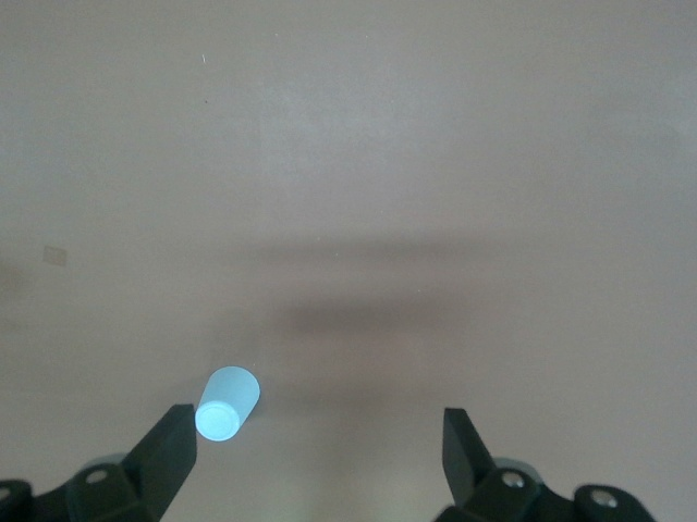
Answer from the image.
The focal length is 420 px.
farthest of the spot at x=680, y=370 and the blue cup near x=228, y=404 = spot at x=680, y=370
farthest of the spot at x=296, y=57 and the spot at x=518, y=364 = spot at x=518, y=364
farthest of the spot at x=501, y=429 and the spot at x=518, y=127 = spot at x=501, y=429
the spot at x=558, y=121 depth from viewpoint (centimetres) = 53.8
the spot at x=339, y=268 camera depth (centimetres) = 57.2
